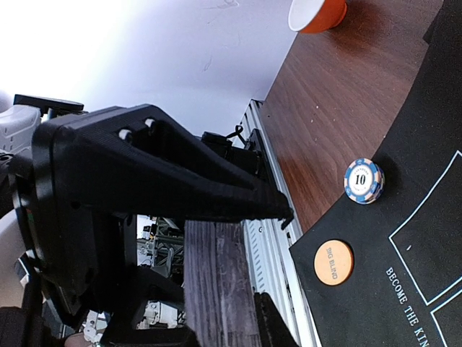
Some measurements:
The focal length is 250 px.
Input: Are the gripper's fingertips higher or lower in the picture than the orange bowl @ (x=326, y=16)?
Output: lower
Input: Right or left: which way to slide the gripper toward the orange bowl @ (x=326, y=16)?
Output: right
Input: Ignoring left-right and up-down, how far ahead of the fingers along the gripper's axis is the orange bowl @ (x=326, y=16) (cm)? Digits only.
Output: 27.6
